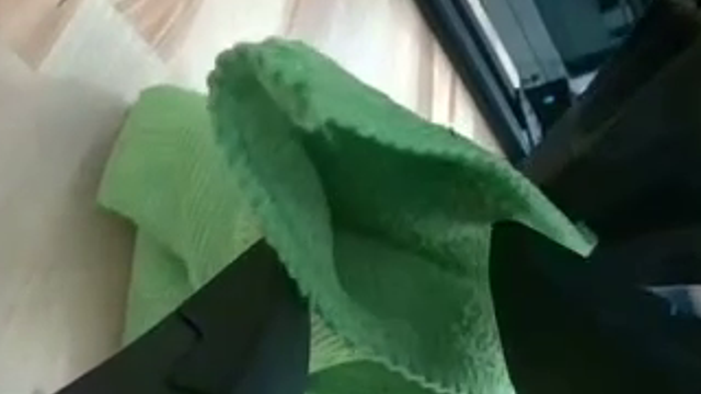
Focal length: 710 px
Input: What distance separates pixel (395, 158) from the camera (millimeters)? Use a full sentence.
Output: The camera is separated from pixel (395, 158) by 103 mm.
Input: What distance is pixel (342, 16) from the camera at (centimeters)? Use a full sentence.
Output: The camera is separated from pixel (342, 16) by 43.0 cm.
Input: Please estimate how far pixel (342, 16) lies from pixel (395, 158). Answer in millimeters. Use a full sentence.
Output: Going straight from pixel (342, 16) to pixel (395, 158) covers 345 mm.
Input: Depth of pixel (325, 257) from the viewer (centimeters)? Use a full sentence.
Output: Measured from the camera, pixel (325, 257) is 9.8 cm away.
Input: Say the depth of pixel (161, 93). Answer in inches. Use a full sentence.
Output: The distance from the camera to pixel (161, 93) is 9.1 in.
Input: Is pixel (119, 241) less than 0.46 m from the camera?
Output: yes
